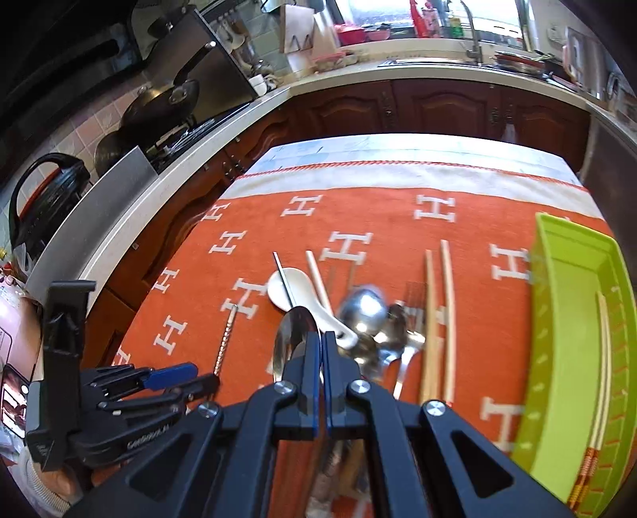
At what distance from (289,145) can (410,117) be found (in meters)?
0.446

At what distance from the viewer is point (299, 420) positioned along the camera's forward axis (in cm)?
6.7

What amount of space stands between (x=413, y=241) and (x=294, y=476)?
236mm

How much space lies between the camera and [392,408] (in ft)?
0.219

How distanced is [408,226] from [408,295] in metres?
0.086

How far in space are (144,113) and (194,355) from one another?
2.056ft

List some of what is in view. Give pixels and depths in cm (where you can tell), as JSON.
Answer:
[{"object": "sink", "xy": [431, 61]}, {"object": "motion-blurred shiny steel spoon", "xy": [364, 309], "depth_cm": 19.3}]

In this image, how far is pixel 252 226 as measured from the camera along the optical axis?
1.083 feet

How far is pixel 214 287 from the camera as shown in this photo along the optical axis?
0.276 metres

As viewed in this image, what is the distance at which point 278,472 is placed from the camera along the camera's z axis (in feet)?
0.447

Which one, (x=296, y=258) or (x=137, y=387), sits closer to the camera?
(x=137, y=387)

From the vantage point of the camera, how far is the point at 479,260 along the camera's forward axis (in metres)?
0.195

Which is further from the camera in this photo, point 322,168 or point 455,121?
point 455,121

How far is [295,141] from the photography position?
777 mm

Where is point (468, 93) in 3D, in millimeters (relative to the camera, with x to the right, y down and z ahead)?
(460, -557, 485)

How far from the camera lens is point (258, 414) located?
64 millimetres

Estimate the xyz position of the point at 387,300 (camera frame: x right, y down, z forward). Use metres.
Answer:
(0.058, 0.022, 0.202)

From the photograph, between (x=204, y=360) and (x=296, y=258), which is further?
(x=296, y=258)
